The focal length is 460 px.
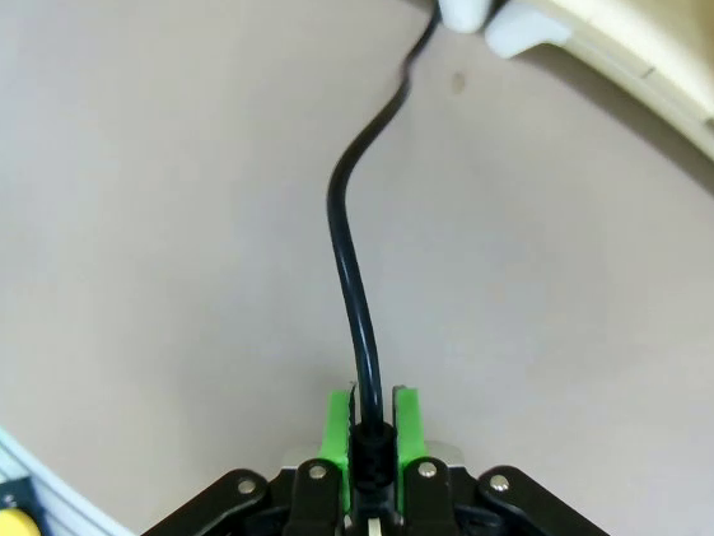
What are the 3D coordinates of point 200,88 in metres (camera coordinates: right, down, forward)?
(-0.104, -0.121, 0.281)

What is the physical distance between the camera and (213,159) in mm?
272

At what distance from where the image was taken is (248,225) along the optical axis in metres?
0.27

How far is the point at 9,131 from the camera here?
27.2 centimetres

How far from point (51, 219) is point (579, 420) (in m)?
0.37

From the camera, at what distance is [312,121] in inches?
10.99

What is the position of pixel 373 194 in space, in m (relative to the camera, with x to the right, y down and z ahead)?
(0.010, -0.044, 0.272)

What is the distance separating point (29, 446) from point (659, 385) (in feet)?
1.40

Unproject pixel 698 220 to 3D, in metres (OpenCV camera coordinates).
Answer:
(0.258, -0.040, 0.281)

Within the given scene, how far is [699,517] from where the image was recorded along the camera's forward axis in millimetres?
241

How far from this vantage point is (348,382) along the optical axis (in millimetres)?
253

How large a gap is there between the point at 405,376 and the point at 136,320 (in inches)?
6.39

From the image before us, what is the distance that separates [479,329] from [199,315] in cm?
16.3

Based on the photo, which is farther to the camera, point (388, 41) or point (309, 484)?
point (388, 41)

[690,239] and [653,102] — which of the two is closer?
[653,102]

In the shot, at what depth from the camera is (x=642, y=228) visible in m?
0.28

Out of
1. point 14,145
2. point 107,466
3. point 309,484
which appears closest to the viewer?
point 309,484

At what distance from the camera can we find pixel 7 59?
0.28 metres

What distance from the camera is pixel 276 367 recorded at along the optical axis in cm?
25.3

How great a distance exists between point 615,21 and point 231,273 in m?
0.28

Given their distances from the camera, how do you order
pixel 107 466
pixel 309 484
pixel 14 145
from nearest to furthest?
pixel 309 484 → pixel 107 466 → pixel 14 145

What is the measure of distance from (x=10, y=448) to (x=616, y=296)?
22.24 inches
